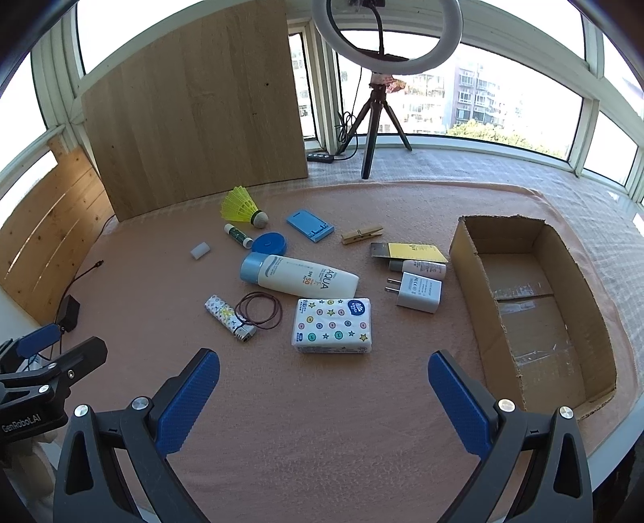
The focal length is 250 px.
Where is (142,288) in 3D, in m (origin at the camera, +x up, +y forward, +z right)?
(-0.016, 0.338, -0.305)

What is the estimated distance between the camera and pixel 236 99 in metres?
0.36

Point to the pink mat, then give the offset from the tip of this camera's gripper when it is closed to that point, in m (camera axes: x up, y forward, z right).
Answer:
(322,402), offset (-0.081, 0.087, -0.002)

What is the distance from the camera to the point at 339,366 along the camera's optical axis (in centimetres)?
23.7

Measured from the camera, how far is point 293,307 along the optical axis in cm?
28.6

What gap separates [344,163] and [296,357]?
424 mm

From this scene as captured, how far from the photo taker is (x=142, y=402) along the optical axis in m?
0.06

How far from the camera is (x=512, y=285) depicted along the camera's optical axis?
257mm

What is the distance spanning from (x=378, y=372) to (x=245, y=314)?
0.547 ft

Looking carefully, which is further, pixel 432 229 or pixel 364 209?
pixel 364 209

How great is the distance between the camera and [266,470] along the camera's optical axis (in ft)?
0.58

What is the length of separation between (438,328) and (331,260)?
0.16 metres

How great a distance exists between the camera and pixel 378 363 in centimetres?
23.4

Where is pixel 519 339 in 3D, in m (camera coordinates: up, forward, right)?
(-0.070, 0.215, 0.227)

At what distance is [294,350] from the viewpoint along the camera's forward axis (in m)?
0.25

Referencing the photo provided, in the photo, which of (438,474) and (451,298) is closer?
(438,474)

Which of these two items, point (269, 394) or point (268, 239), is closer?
point (269, 394)

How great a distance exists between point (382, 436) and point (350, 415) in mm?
38
